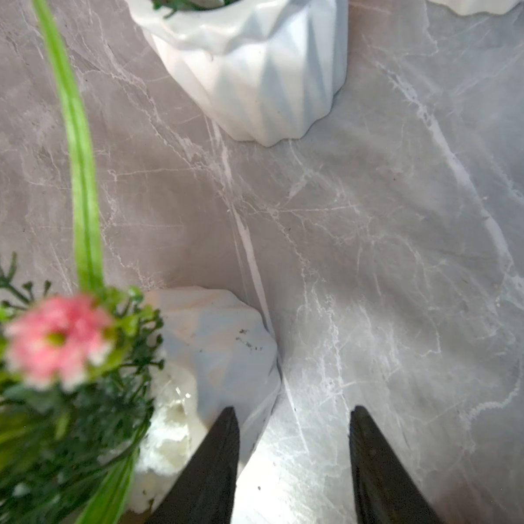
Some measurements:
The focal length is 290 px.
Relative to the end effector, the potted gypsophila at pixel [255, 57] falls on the left.
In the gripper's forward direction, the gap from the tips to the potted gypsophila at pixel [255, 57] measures 7 centimetres.
